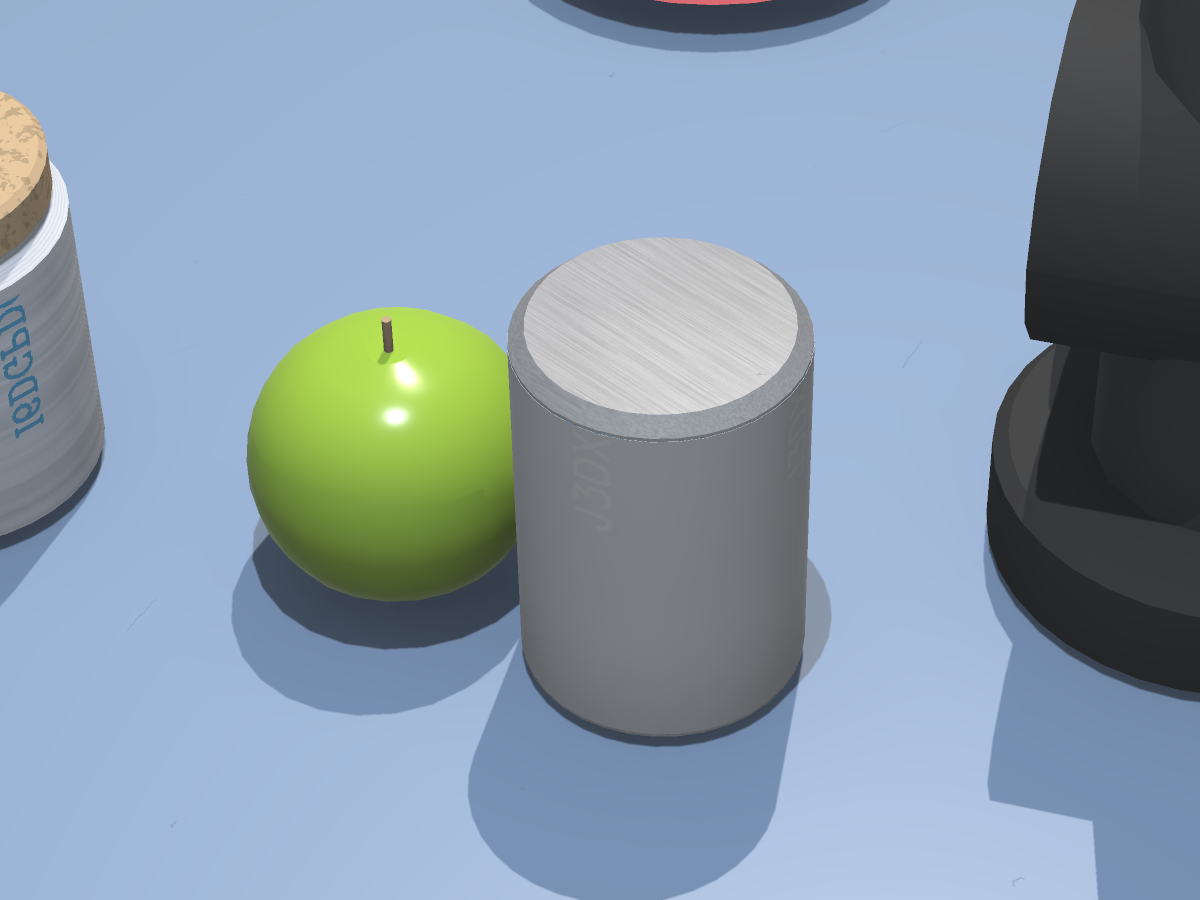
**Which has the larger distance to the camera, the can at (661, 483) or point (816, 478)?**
point (816, 478)

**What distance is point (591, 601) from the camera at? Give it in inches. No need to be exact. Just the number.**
32

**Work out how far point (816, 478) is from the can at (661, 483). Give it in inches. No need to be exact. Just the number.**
6

